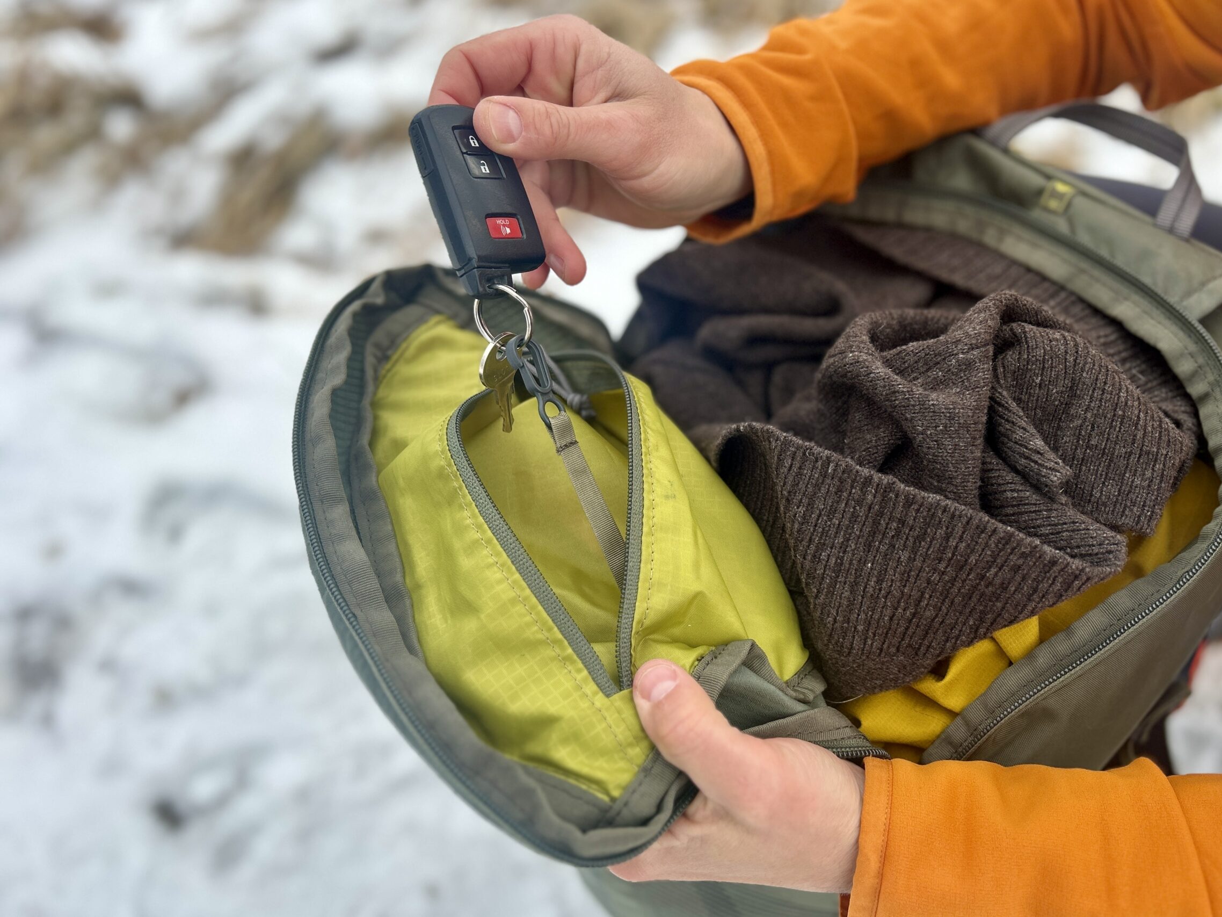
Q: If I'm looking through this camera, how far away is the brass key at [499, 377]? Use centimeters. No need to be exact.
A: roughly 44 centimeters
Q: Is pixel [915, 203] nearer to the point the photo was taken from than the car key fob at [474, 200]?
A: nope
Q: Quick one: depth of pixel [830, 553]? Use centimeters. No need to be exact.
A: roughly 43 centimeters
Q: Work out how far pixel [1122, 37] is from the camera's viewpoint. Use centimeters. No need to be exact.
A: roughly 60 centimeters
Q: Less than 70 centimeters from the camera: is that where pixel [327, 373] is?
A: yep
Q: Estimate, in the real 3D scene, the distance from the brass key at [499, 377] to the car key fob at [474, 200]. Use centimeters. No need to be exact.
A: roughly 7 centimeters
